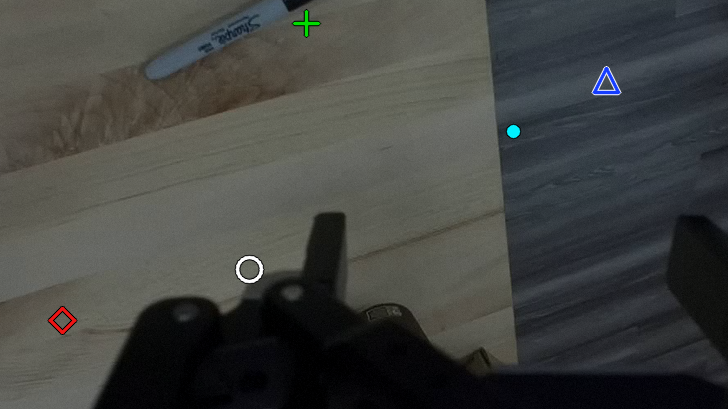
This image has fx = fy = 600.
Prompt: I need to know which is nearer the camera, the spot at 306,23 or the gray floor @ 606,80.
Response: spot at 306,23

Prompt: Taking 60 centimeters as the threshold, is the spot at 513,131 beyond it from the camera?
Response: yes

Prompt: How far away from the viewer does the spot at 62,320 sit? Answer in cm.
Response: 42.9

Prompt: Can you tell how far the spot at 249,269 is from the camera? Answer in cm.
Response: 44.3

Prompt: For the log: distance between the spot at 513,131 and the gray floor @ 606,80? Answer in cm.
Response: 27.5

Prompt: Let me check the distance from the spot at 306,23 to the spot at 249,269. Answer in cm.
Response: 18.5

